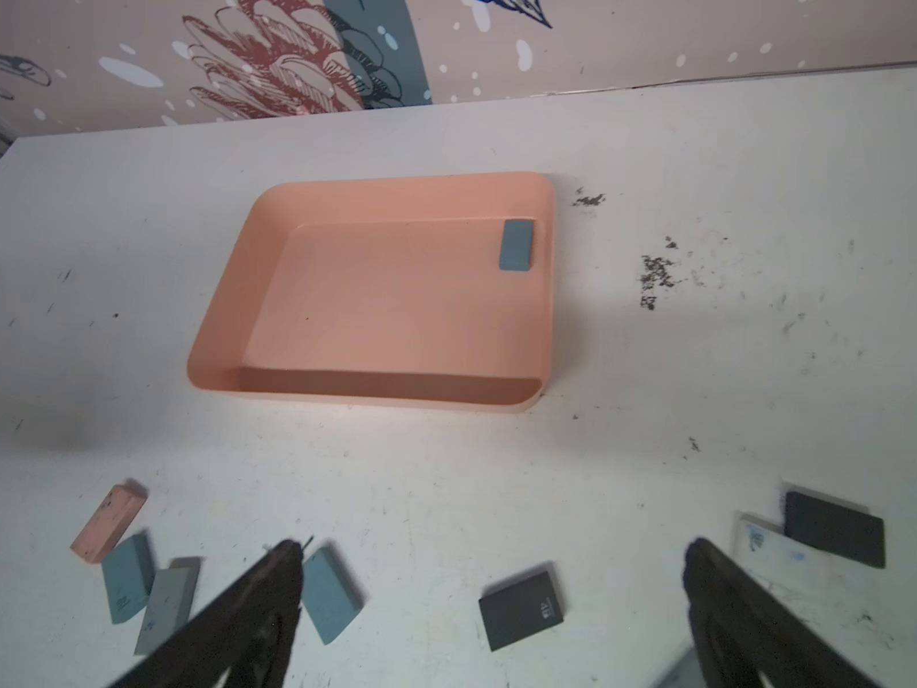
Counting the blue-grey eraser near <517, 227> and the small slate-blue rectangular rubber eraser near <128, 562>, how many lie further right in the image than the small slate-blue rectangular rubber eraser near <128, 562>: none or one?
one

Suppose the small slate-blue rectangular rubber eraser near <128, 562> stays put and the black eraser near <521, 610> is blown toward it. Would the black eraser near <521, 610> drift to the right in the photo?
no

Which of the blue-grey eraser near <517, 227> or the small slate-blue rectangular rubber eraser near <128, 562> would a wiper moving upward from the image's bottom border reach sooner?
the small slate-blue rectangular rubber eraser

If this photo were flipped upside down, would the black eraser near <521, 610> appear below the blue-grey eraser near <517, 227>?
no

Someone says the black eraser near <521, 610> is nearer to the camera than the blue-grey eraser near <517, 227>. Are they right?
yes

